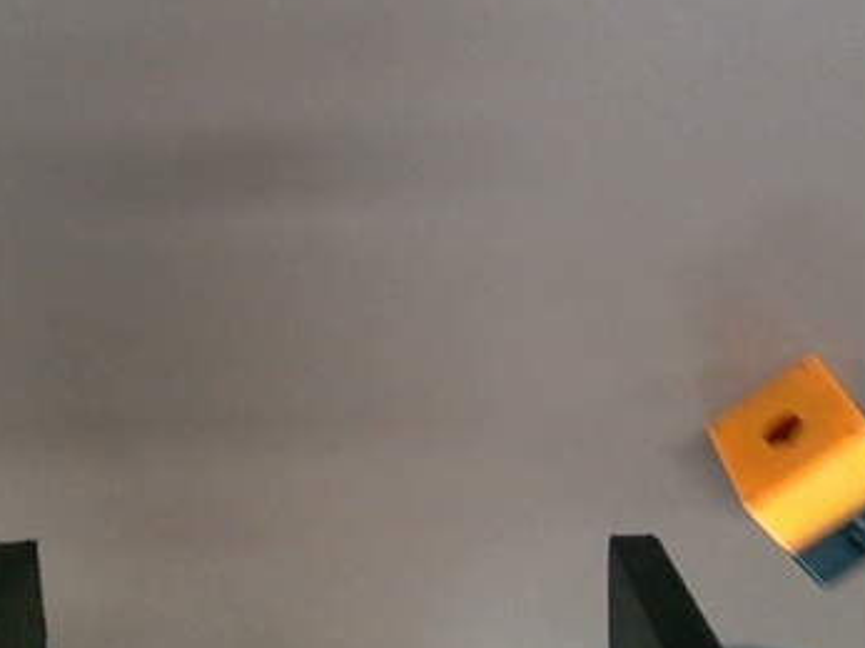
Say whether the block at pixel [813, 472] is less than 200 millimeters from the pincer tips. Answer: No
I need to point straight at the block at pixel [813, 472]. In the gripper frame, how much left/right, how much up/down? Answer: 217 millimeters to the right / 103 millimeters down
